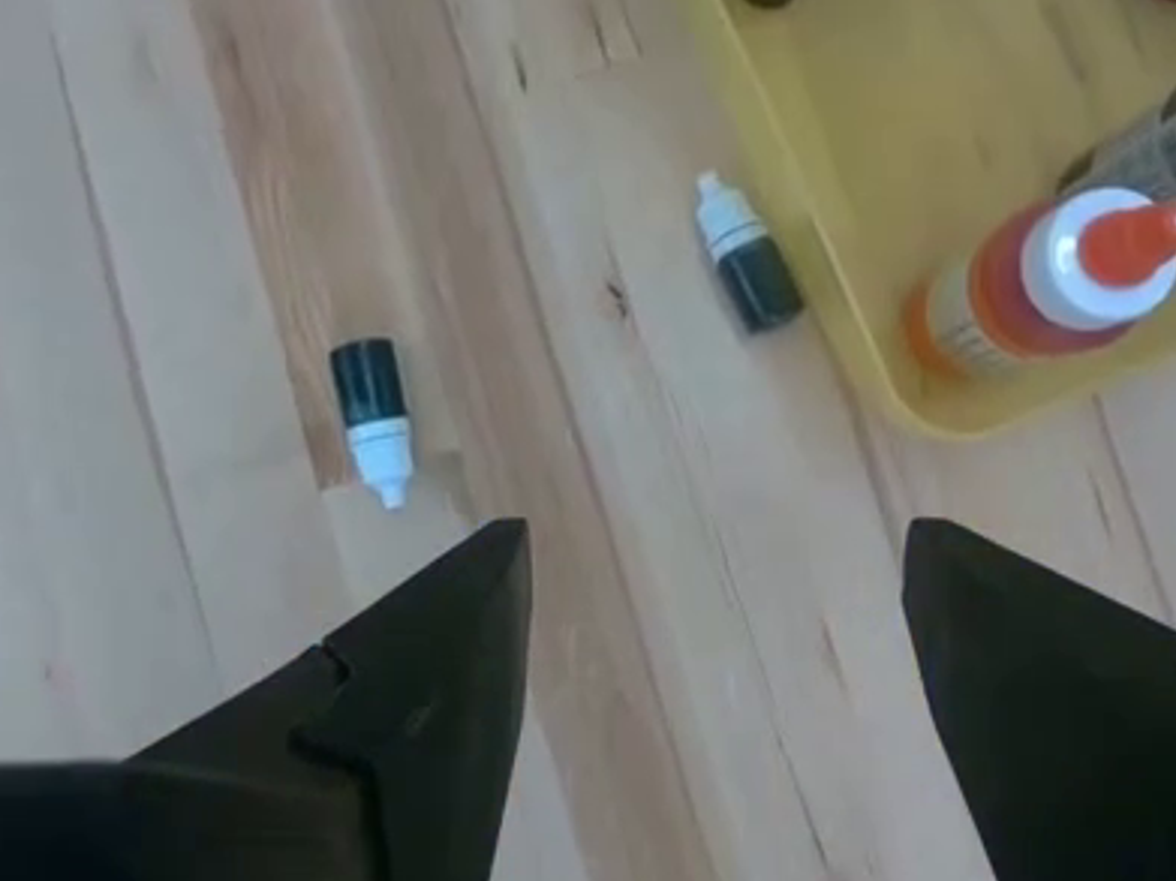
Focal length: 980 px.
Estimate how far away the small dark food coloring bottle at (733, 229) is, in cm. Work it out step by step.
Physical span ≈ 5.0 cm
Edges: (707, 173), (778, 325)
Apparent span = √((778 - 707)² + (325 - 173)²) = 168 px
Distance from the camera = focal length × physical span / apparent span = 980 × 5.0 / 168 = 29.2 cm
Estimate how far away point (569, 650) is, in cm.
28.4
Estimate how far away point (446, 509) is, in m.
0.289
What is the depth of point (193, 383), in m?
0.294
